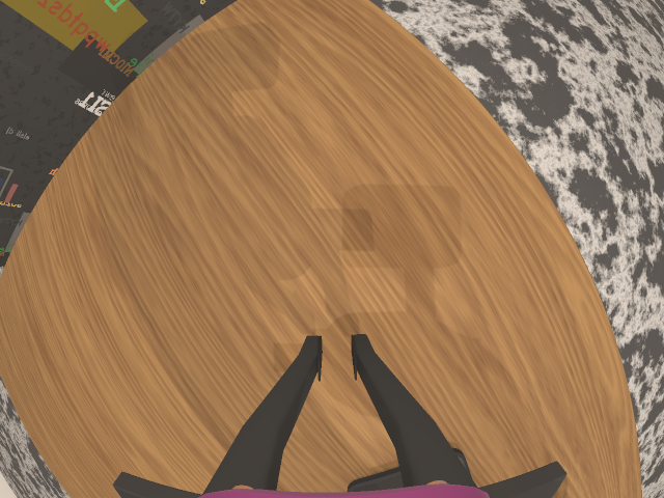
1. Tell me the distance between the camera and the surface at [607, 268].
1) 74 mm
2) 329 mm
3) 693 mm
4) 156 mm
3
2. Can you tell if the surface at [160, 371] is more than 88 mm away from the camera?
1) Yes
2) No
1
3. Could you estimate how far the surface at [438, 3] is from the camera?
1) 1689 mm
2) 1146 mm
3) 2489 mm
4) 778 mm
4
